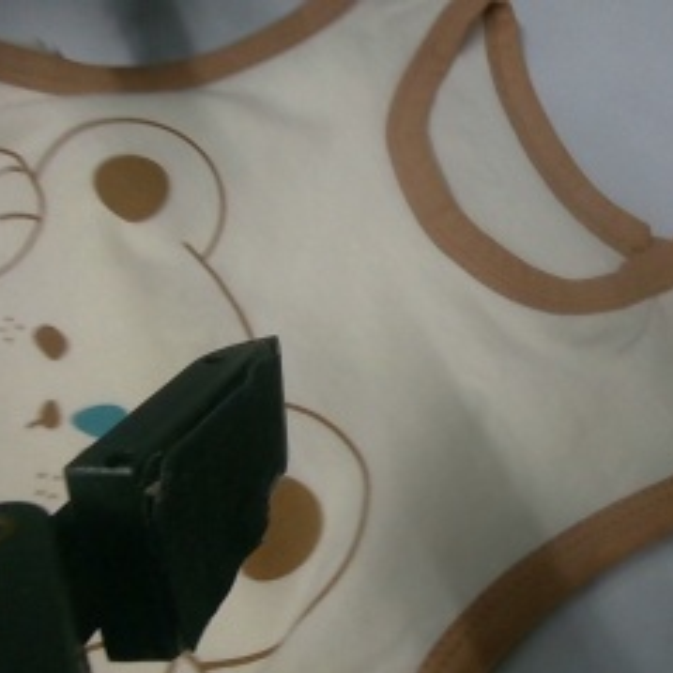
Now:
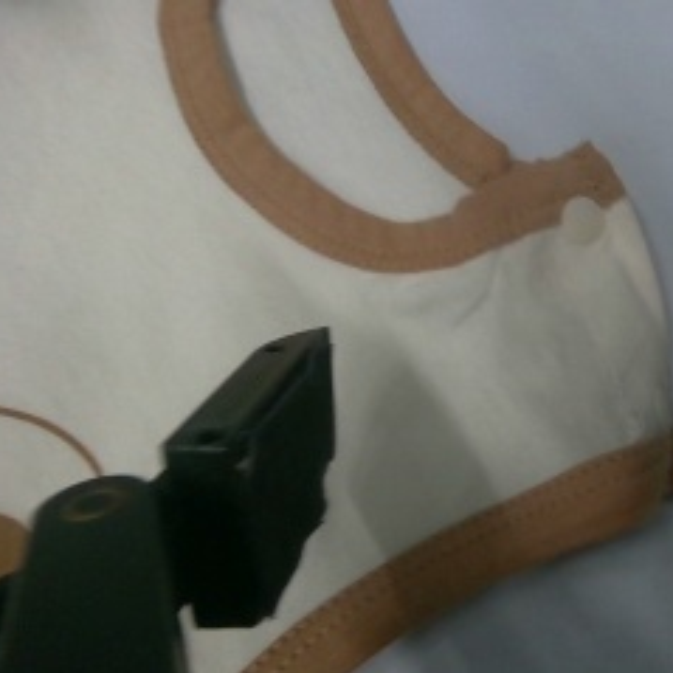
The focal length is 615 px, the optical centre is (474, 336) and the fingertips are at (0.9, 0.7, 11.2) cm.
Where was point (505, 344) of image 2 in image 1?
[660, 365]
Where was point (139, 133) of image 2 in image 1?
[375, 214]
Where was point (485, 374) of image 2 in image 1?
[644, 387]
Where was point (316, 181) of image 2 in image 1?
[508, 250]
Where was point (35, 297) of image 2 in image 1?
[304, 326]
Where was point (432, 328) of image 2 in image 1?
[602, 353]
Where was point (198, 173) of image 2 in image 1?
[419, 242]
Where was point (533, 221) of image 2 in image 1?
out of view
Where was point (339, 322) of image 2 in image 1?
[531, 349]
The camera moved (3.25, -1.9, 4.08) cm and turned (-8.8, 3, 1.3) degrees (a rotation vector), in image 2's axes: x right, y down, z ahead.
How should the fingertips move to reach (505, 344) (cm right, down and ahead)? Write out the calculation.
In image 1: (660, 365)
Lens distortion: small
Without the rotation = (660, 365) rotated by (8.8, -3, -1.3) degrees = (626, 267)
Parallax in x = 626 - 505 = 121 px
Pixels from centre = 626 - 474 = 152 px
Depth = (focal length · move right - pixels from centre · move ahead) / parallax = (615 · 3.25 - 152 · 4.08) / 121 = (1998.75 - 620.16) / 121 = 1378.59 / 121 = 11.4 cm
Right of the camera = (x - centre x) · depth / focal length = (505 - 474) · 11.4 / 615 = 0.6 cm
Down from the camera = (y - centre y) · depth / focal length = (344 - 336) · 11.4 / 615 = 0.1 cm
From the fingertips = (right, down, depth) - fingertips = (0.6, 0.1, 11.4) - (0.9, 0.7, 11.2) = (-0.3, -0.6, 0.2) cm
Between the fingers? yes
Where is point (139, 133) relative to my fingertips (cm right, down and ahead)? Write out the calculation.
In image 1: (375, 214)
Lens distortion: small
Without the rotation = (375, 214) rotated by (8.8, -3, -1.3) degrees = (332, 113)
Parallax in x = 332 - 139 = 193 px
Pixels from centre = 332 - 474 = -142 px
Depth = (focal length · move right - pixels from centre · move ahead) / parallax = (615 · 3.25 - (-142) · 4.08) / 193 = (1998.75 - (-579.36)) / 193 = 2578.11 / 193 = 13.4 cm
Right of the camera = (x - centre x) · depth / focal length = (139 - 474) · 13.4 / 615 = -7.3 cm
Down from the camera = (y - centre y) · depth / focal length = (133 - 336) · 13.4 / 615 = -4.4 cm
From the fingertips = (right, down, depth) - fingertips = (-7.3, -4.4, 13.4) - (0.9, 0.7, 11.2) = (-8.2, -5.1, 2.2) cm
Between the fingers? no
